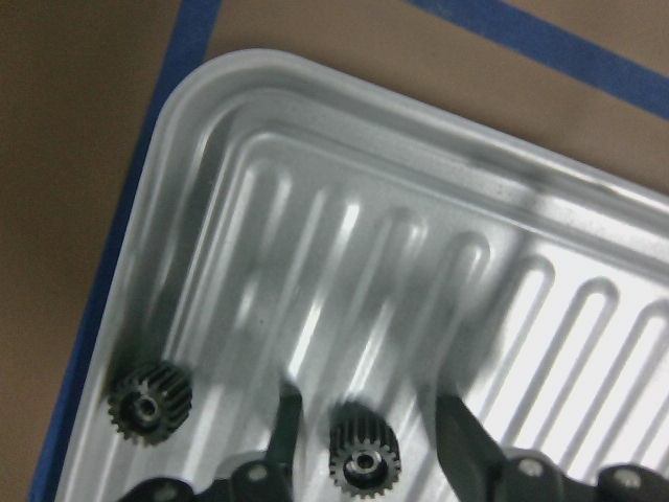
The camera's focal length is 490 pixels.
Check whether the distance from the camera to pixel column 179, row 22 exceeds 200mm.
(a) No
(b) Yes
a
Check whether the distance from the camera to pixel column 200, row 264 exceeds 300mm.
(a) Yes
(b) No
b
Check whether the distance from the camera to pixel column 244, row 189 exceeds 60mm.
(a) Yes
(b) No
a
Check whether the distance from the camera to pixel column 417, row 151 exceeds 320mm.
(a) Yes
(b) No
b
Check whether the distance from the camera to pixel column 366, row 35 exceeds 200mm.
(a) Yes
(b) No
b
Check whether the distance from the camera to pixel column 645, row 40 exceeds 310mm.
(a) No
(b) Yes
a
